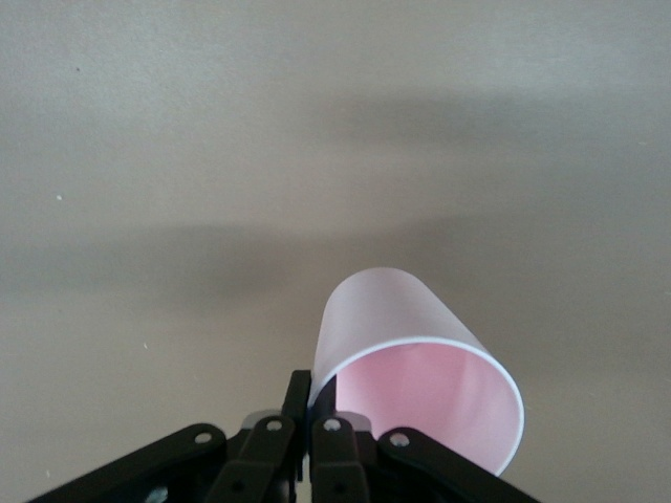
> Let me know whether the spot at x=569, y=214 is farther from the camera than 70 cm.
no
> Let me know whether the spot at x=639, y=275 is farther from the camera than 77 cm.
no
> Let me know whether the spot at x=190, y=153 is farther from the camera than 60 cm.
no
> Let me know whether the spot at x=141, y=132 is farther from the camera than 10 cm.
yes
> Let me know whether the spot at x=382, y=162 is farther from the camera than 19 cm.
yes
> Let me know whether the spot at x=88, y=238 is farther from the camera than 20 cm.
yes
